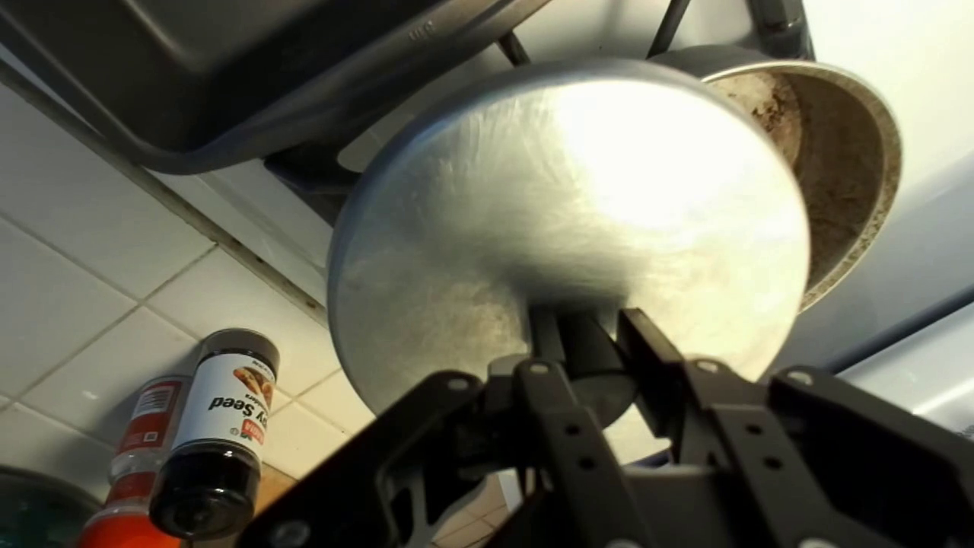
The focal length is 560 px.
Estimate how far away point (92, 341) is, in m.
0.319
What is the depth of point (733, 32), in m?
0.296
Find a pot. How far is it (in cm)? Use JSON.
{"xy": [844, 174], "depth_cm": 27.6}
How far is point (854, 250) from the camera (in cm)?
27.9
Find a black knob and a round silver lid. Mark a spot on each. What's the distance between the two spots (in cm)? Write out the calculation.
Black knob: pixel (590, 355), depth: about 15.0 cm
Round silver lid: pixel (457, 214), depth: about 14.9 cm
Difference in the image plane: about 5.2 cm
Depth difference = 15.0 - 14.9 = 0.1 cm
Total distance = sqrt(difference in the image plane^2 + depth difference^2) = sqrt(5.2^2 + 0.1^2) = 5.2 cm
